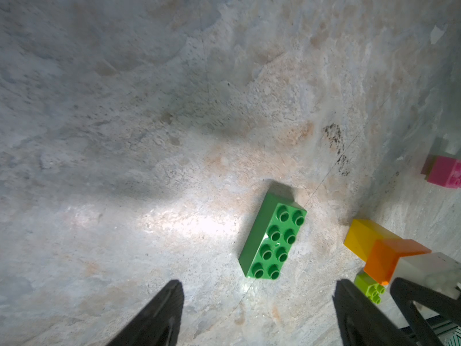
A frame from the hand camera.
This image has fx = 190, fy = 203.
[request] How far forward is the dark green brick at (280, 218), measured from the fingertips along where the gripper points?
[reply] It's 5.5 cm.
[request] How far to go forward till I'm level with the yellow brick at (364, 231)?
[reply] Roughly 9.6 cm ahead of the tips.
[request] Which one is closer to the fingertips here, the orange brick at (389, 249) or the pink brick at (449, 168)?
[reply] The orange brick is nearer.
[request] Where is the yellow brick at (364, 231) left-right relative to the gripper fingers, and how far?
[reply] From here, 11.2 cm right.
